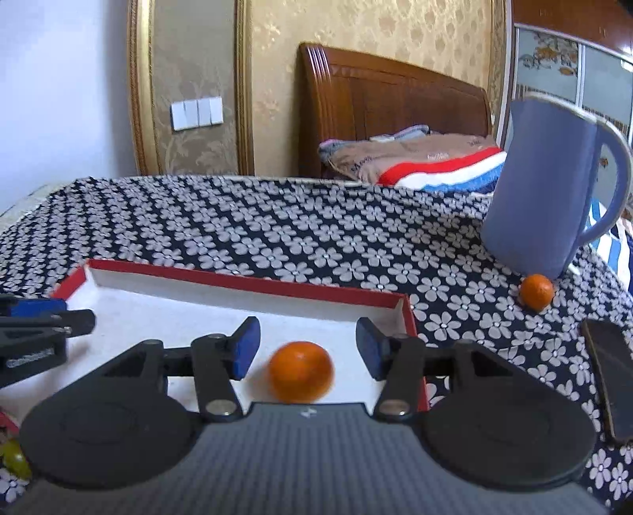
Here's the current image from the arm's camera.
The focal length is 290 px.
Estimate how far from the lens point (159, 182) is. Answer in metres. No need to be exact. About 0.54 m
How far are point (187, 20) and point (159, 182) from each other, in metres? No need to be exact. About 0.61 m
I'd like the distance from the camera to point (510, 213). Answer in metres. No need to be exact. About 0.32 m
